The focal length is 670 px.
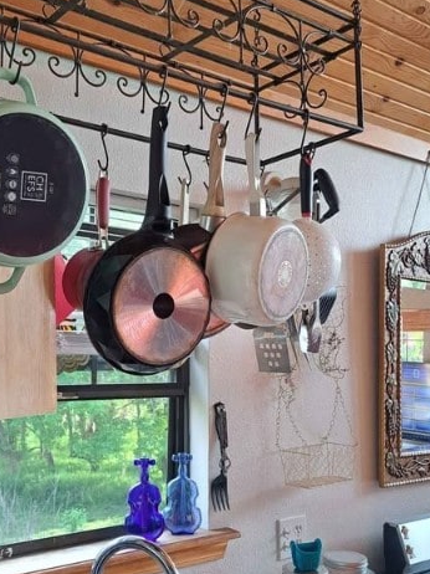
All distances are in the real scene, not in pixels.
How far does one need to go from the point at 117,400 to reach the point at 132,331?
0.69 metres

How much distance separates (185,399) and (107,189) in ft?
2.47

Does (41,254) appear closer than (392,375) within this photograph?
Yes

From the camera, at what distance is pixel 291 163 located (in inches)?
76.9

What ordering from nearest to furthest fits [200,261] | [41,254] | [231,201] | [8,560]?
[41,254], [200,261], [8,560], [231,201]

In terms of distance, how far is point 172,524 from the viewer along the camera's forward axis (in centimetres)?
159

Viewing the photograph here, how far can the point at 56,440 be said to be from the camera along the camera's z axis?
60.0 inches

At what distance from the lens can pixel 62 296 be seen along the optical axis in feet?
3.79

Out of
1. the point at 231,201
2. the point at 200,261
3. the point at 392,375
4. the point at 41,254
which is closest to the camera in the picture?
the point at 41,254

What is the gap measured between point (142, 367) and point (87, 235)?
58 cm

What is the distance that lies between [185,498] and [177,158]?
2.76ft

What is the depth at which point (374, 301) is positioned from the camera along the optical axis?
216cm

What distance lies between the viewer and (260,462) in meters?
1.77

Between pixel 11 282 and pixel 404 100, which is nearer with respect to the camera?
pixel 11 282

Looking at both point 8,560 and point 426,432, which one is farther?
point 426,432

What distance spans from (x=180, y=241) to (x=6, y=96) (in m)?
0.58

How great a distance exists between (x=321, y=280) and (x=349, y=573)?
95cm

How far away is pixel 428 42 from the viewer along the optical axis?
6.16 feet

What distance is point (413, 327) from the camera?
7.43ft

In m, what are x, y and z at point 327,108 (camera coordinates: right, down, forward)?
(0.34, -0.54, 2.08)

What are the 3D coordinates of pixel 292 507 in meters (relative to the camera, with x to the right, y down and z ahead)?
(0.21, 0.61, 1.85)

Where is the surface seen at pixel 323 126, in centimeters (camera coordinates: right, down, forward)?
(33, -48, 205)

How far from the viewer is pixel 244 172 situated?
6.01 feet
